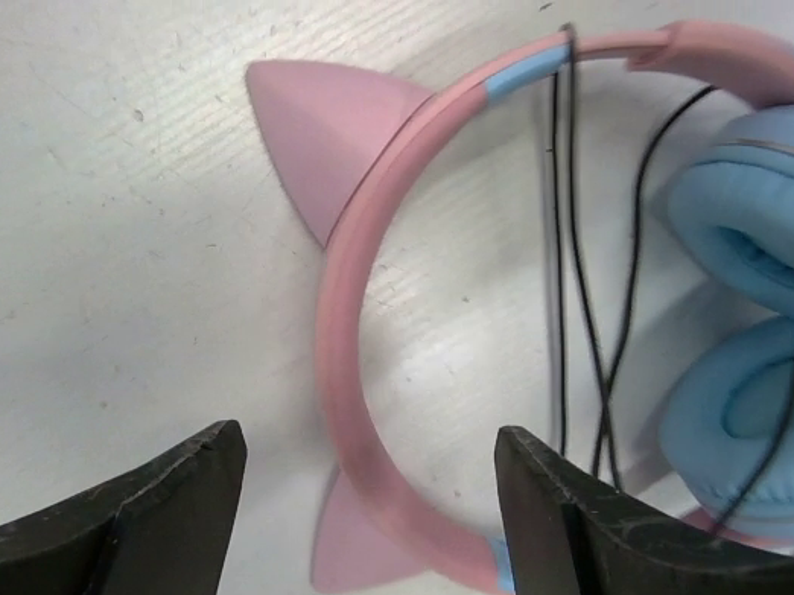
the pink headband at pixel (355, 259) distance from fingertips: 5.1 centimeters
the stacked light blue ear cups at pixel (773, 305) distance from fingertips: 13.6 centimeters
